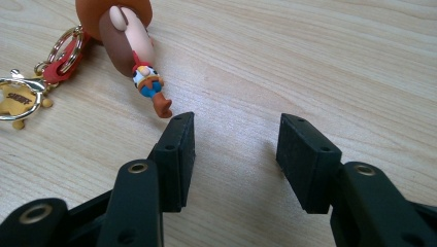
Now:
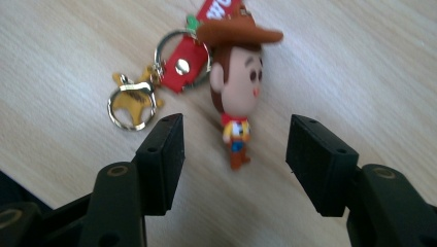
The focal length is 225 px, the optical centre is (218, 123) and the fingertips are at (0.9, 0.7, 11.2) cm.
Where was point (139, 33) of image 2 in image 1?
[26, 53]
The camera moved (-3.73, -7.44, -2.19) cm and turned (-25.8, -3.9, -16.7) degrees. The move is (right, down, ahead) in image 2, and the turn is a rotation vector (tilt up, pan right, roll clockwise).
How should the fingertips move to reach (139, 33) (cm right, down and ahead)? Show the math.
Same point in image 1: (26, 53)
Lens distortion: small
With the camera's turn undone = (26, 53) rotated by (25.8, 3.9, 16.7) degrees = (39, -153)
Disparity in y = -153 - 33 = -186 px
Pixels from centre = -153 - 123 = -276 px
Depth = (focal length × move down - pixels from centre × move ahead) / disparity = (225 × (-7.44) - (-276) × (-2.19)) / (-186) = (-1674 - 604.44) / (-186) = -2278.44 / (-186) = 12.2 cm
Right of the camera = (x - centre x) × depth / focal length = (139 - 218) × 12.2 / 225 = -4.3 cm
Down from the camera = (y - centre y) × depth / focal length = (33 - 123) × 12.2 / 225 = -4.9 cm
Offset = (right, down, depth) - fingertips = (-4.3, -4.9, 12.2) - (0.9, 0.7, 11.2) = (-5.2, -5.6, 1.0) cm
Would the fingertips close on that exact spot? no
